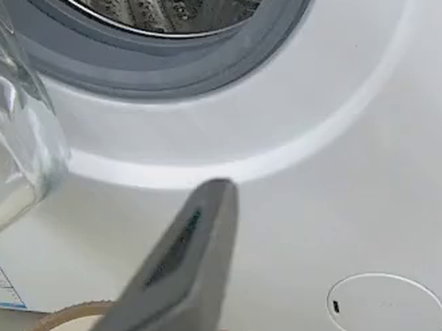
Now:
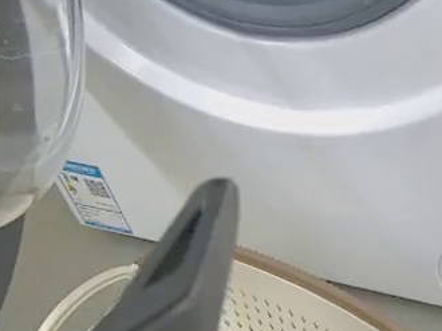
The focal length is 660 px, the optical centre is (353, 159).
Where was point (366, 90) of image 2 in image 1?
[238, 143]
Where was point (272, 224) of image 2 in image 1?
hidden
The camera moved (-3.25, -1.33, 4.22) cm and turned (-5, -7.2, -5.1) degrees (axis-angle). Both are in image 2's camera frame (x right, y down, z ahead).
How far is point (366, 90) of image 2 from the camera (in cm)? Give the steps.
Match in image 1: (238, 143)
Lens distortion: small
Corrected for the turn = (238, 143) rotated by (5, 7.2, 5.1) degrees = (326, 79)
Shift in x = 326 - 366 = -40 px
Pixels from centre = 326 - 353 = -27 px
Depth = (focal length * move right - pixels from centre * move ahead) / shift = (660 * (-3.25) - (-27) * 4.22) / (-40) = (-2145 - (-113.94)) / (-40) = -2031.06 / (-40) = 50.8 cm
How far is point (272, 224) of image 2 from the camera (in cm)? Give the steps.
Match in image 1: hidden, so can't triangulate
Depth by eye ~ 64.4 cm
